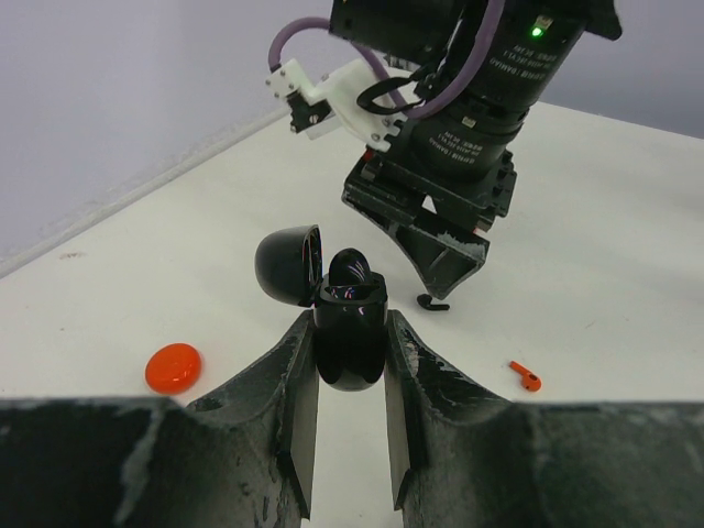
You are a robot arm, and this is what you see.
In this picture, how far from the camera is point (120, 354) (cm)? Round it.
42
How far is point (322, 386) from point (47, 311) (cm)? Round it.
33
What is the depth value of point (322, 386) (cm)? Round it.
37
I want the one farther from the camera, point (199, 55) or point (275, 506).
point (199, 55)
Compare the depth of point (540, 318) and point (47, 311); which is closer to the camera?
point (540, 318)
